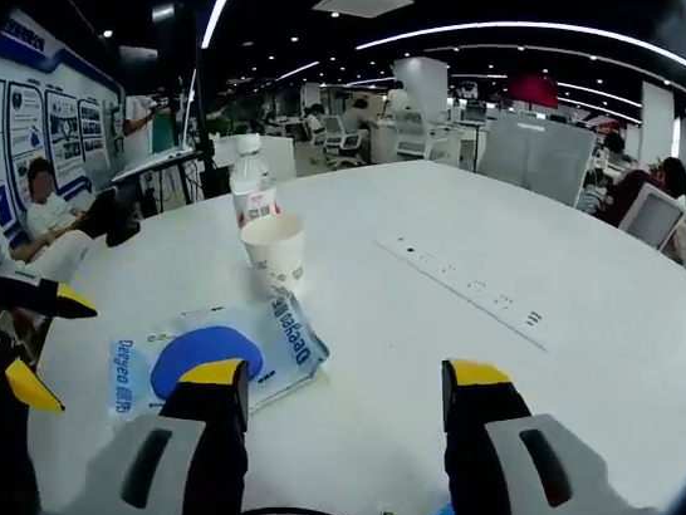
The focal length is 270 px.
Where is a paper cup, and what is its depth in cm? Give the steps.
Location: (270, 230)
Edges: (249, 257), (304, 252)
Size in the image = sqrt((304 - 249)**2 + (257 - 252)**2) = 55 px
Real size ~ 5.8 cm
Depth = focal length * real size / size in the image = 270 * 5.8 / 55 = 28.5 cm
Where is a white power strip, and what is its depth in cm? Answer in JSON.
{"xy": [488, 293], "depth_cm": 29.5}
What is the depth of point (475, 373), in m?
0.08
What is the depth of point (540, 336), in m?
0.22
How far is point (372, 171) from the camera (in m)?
0.85
